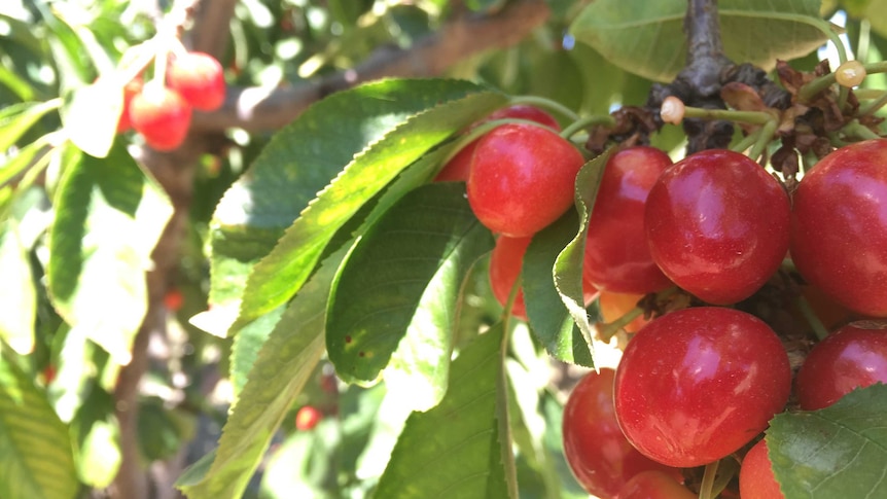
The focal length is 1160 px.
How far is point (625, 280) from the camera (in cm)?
19.6
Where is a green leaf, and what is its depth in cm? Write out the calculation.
Position in the image: (362, 175)
Opposite edges: (233, 327), (449, 82)
Size in the image = √((449 − 233)² + (327 − 82)²) = 327 px
Actual size ≈ 5.7 cm
Depth = focal length × actual size ÷ size in the image = 1160 × 5.7 ÷ 327 = 20.2 cm
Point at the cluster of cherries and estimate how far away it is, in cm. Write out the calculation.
Position in the image: (172, 99)
Opposite edges: (118, 133), (220, 64)
Size in the image = √((220 − 118)² + (133 − 64)²) = 123 px
Actual size ≈ 3.8 cm
Depth = focal length × actual size ÷ size in the image = 1160 × 3.8 ÷ 123 = 35.8 cm
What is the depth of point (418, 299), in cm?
20.4
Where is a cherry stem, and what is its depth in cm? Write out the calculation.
Position in the image: (545, 105)
Opposite edges: (512, 97), (578, 115)
Size in the image = √((578 − 512)² + (115 − 97)²) = 68 px
Actual size ≈ 1.3 cm
Depth = focal length × actual size ÷ size in the image = 1160 × 1.3 ÷ 68 = 22.2 cm
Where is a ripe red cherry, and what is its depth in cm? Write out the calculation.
Position in the image: (701, 385)
Opposite edges: (621, 424), (781, 344)
Size in the image = √((781 − 621)² + (424 − 344)²) = 179 px
Actual size ≈ 2.6 cm
Depth = focal length × actual size ÷ size in the image = 1160 × 2.6 ÷ 179 = 16.8 cm
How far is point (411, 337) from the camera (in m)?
0.200
